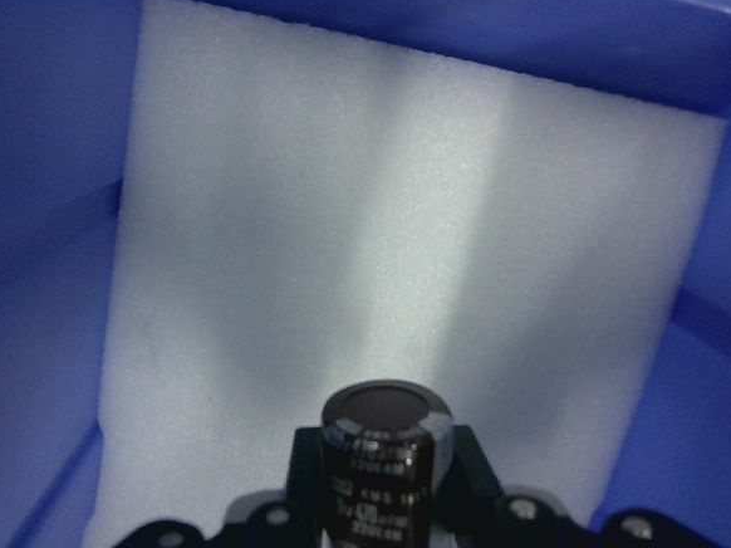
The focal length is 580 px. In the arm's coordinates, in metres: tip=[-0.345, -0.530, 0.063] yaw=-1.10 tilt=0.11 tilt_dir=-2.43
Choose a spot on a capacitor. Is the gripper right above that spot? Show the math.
Capacitor: pixel (388, 429)
Going straight down, the gripper lands at: (367, 370)
Gap right in the picture: about -0.002 m
Gap up in the picture: about 0.023 m, ignoring height (the point only appears below the landing spot because of the viewpoint)
Picture right, in the arm's axes = (cos(yaw), sin(yaw)) = (cos(-1.10), sin(-1.10)) = (0.454, -0.891)
Picture up, in the arm's axes = (-sin(yaw), cos(yaw)) = (0.891, 0.454)
Move = gap right * picture right + gap up * picture up = -0.002 * (0.454, -0.891) + 0.023 * (0.891, 0.454) = (0.020, 0.012) m
Goal = tip + move = (-0.345, -0.530) + (0.020, 0.012) = (-0.325, -0.518) m
Distance to move = sqrt(0.020^2 + 0.012^2) = 0.023 m
Lined up (within 0.02 m)? 0.023 >= 0.02, so no
